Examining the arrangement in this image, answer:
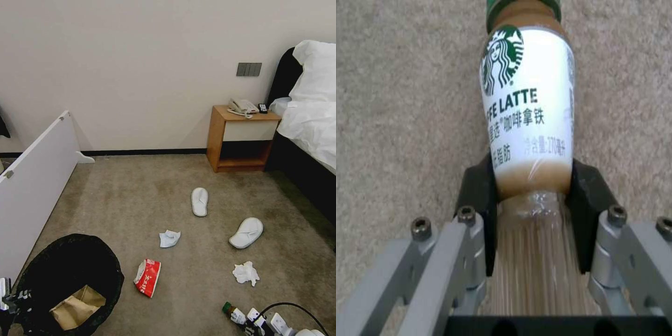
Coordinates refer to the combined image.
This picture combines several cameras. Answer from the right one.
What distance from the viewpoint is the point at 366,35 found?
14.1cm

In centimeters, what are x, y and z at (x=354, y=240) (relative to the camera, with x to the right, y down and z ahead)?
(-8.1, 3.0, 12.4)

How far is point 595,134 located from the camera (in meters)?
0.151

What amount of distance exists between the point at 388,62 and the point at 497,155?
8.6 centimetres

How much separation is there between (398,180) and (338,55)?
6.8cm

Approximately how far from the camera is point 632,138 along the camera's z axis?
15.4 centimetres

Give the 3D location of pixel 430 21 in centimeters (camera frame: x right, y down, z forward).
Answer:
(-4.7, -7.1, 14.8)

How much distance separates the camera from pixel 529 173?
0.104 meters

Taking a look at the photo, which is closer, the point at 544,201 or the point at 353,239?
the point at 544,201

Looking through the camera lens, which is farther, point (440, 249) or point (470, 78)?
point (470, 78)

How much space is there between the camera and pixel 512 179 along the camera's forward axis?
0.349 ft

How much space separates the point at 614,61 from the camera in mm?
161

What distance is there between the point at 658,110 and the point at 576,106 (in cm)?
6.1

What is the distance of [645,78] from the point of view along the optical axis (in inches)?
6.37

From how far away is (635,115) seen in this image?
157 mm

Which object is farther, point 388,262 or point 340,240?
point 340,240

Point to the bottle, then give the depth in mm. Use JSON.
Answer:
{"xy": [527, 107], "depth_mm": 99}

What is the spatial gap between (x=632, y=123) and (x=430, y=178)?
13.6 centimetres
